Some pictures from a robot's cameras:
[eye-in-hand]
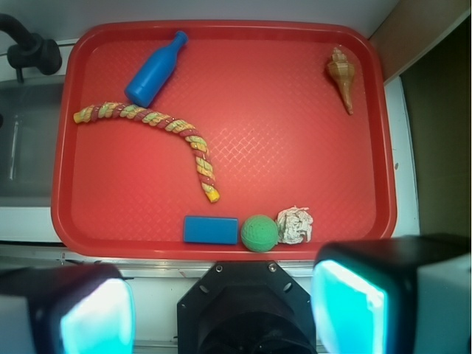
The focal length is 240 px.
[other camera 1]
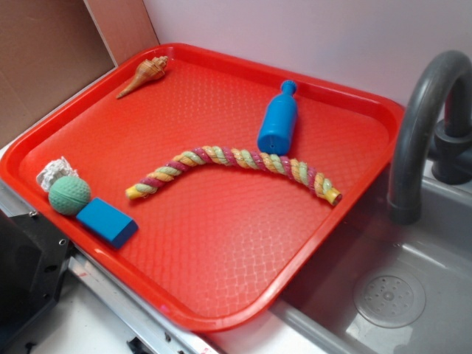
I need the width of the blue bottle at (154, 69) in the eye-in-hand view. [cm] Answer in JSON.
{"answer_cm": 3.5}

